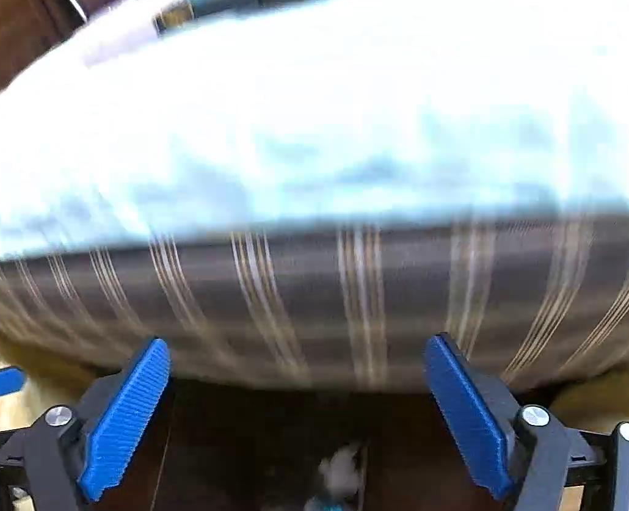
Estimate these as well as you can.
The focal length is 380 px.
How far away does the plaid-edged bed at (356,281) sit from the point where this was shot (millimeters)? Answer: Looks like 129 mm.
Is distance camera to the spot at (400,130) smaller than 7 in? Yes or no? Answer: Yes
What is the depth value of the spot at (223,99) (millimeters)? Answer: About 152 mm.
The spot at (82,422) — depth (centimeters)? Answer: The depth is 6.9 cm.
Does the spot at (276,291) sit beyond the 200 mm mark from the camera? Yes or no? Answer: No
